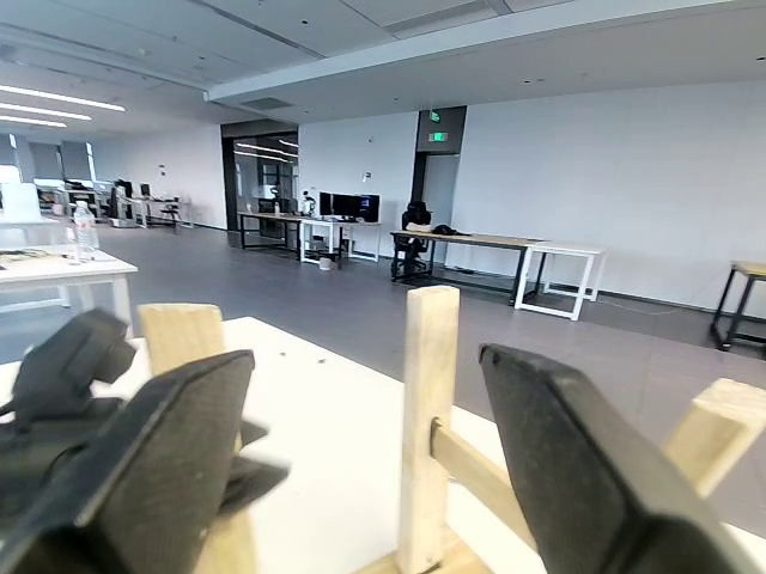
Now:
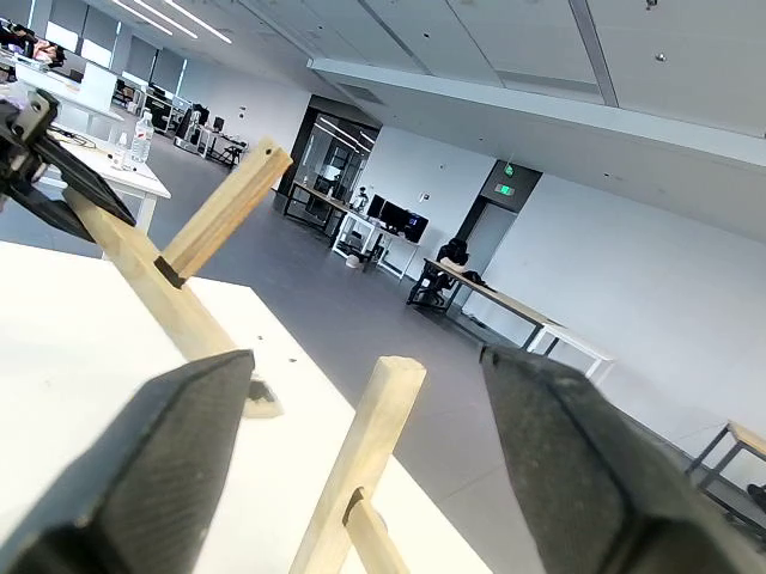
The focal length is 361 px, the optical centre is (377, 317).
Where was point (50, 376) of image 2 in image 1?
hidden
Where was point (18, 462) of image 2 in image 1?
hidden
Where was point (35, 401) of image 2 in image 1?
hidden
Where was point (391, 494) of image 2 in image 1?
[467, 432]
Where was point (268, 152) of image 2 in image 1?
moved
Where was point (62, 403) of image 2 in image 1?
hidden
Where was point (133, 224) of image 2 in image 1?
moved
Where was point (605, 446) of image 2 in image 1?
on the gripper
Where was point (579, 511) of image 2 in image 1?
on the gripper
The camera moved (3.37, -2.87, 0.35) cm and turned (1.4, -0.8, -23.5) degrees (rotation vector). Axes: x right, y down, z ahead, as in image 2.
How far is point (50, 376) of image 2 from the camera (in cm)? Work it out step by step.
Same point in image 1: hidden, so can't triangulate
Depth by eye ≈ 38.7 cm
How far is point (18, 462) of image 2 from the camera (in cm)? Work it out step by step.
Same point in image 1: hidden, so can't triangulate
Depth by eye ≈ 29.6 cm
